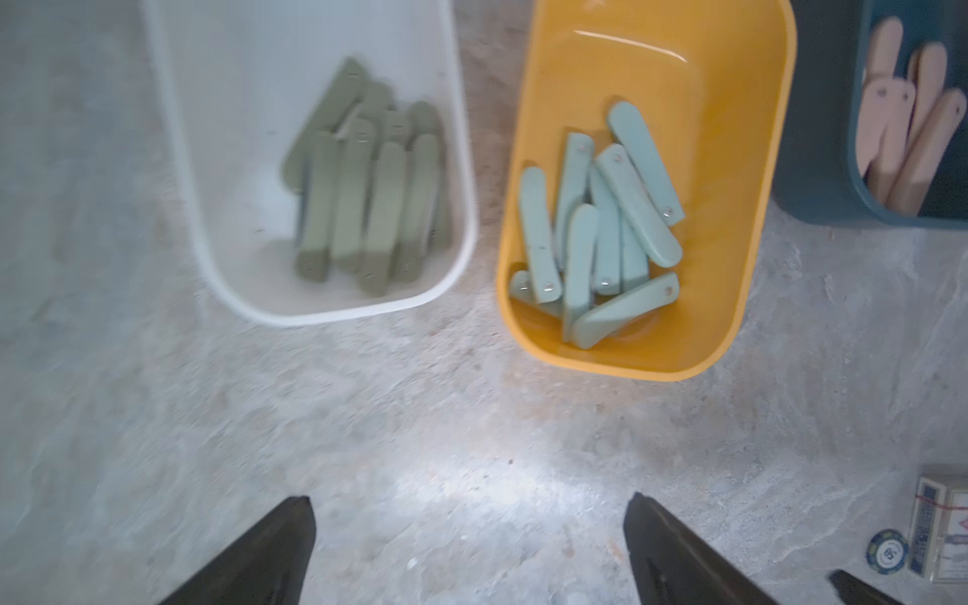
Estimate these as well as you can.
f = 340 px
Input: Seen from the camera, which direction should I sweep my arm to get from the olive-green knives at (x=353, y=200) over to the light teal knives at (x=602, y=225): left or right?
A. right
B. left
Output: A.
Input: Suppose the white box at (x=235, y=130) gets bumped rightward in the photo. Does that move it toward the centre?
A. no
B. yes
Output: B.
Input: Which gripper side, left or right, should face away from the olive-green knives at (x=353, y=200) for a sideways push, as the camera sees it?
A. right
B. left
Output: A.
